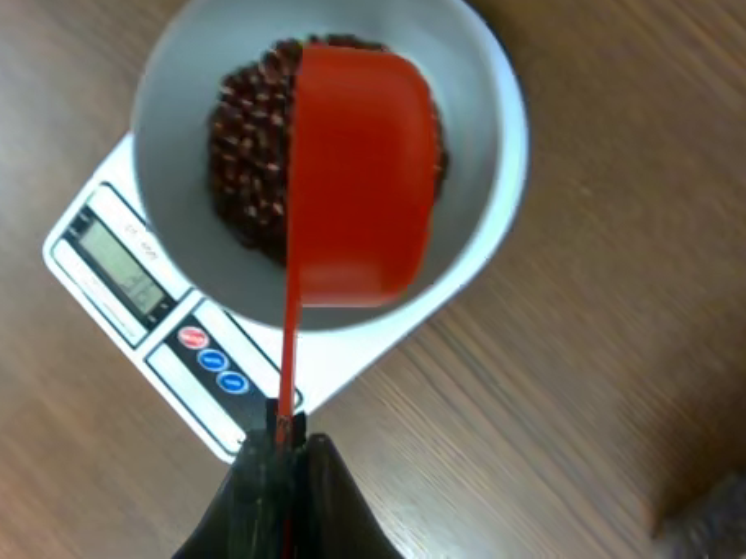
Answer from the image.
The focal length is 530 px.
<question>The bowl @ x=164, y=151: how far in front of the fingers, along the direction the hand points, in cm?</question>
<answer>Roughly 11.5 cm.</answer>
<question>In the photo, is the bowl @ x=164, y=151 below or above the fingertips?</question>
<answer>The bowl @ x=164, y=151 appears above the fingertips in the photo.</answer>
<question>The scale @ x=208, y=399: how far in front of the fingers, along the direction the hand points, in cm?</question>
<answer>Roughly 14.0 cm.</answer>
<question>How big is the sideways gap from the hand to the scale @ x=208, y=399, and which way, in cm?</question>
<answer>Something like 4.5 cm left.</answer>
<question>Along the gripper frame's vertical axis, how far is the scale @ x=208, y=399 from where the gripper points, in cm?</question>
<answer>Move 9.9 cm down.</answer>
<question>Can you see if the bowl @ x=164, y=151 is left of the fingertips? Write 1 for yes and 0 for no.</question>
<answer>1</answer>
